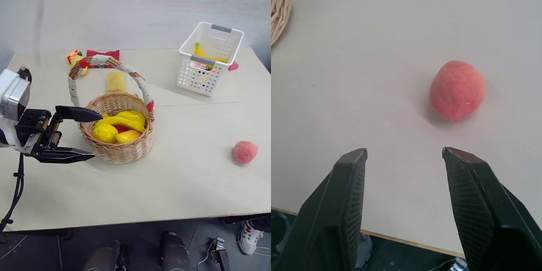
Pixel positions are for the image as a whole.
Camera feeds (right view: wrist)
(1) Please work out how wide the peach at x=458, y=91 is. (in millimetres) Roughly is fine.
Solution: 58 millimeters
